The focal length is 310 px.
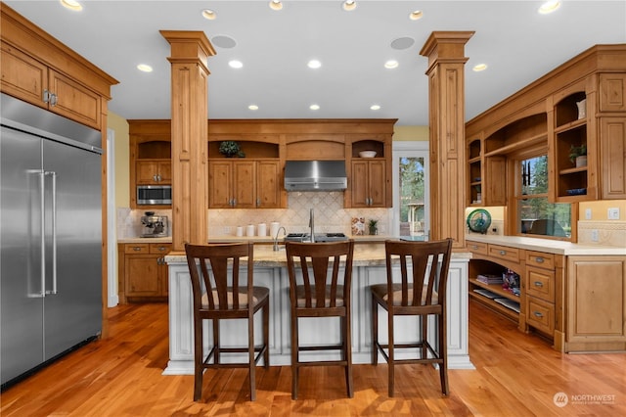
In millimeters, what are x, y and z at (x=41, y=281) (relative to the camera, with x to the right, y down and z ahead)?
(-2139, 574, 2459)

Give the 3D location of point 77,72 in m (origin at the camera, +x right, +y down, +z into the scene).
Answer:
(-2.18, -1.26, 2.89)

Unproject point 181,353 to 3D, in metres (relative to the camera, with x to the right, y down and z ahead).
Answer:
(-1.07, 1.18, 2.54)

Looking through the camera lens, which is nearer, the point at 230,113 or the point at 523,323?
the point at 523,323

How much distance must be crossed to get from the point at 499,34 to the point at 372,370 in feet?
9.60

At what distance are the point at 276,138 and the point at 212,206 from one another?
147cm

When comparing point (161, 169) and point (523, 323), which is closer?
point (523, 323)

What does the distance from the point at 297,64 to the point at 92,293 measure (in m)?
3.00

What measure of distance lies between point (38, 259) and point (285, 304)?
1.97 metres

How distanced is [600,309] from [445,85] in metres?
2.40

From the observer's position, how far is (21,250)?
232 centimetres

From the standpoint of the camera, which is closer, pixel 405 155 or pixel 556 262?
pixel 556 262

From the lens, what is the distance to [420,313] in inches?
84.0

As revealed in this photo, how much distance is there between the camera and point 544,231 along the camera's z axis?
3.98 m

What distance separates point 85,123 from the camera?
3.02m

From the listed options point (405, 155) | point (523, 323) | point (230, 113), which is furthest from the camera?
point (405, 155)

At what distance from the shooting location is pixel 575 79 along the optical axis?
3029mm

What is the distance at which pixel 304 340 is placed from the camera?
260cm

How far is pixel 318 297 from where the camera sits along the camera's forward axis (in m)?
2.12

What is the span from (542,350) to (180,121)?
12.4 ft

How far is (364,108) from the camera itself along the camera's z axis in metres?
4.41

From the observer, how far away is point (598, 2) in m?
2.16

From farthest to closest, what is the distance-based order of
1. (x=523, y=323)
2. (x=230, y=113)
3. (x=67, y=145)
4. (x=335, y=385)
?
(x=230, y=113) → (x=523, y=323) → (x=67, y=145) → (x=335, y=385)
